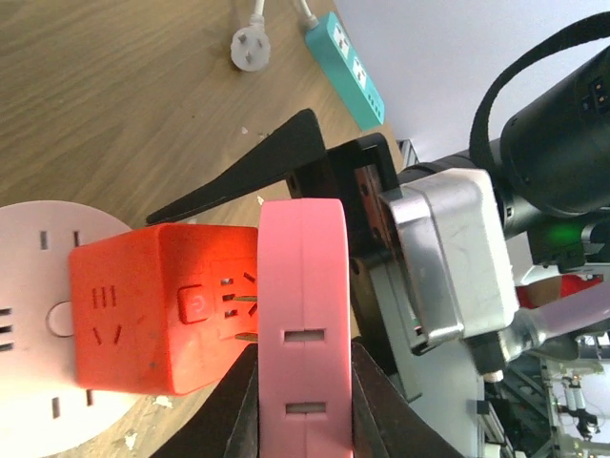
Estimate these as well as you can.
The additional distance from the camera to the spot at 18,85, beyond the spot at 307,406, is 11.5 cm.
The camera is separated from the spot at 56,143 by 18.9 cm.
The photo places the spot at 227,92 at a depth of 30.7 cm.
